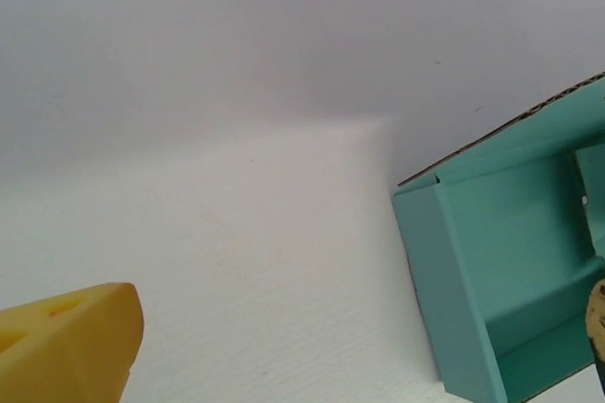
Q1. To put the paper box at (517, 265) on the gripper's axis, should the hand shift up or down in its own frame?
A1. Down.

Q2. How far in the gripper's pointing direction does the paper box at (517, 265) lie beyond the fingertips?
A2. Approx. 13.9 centimetres.

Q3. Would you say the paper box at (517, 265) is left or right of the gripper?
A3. Right.

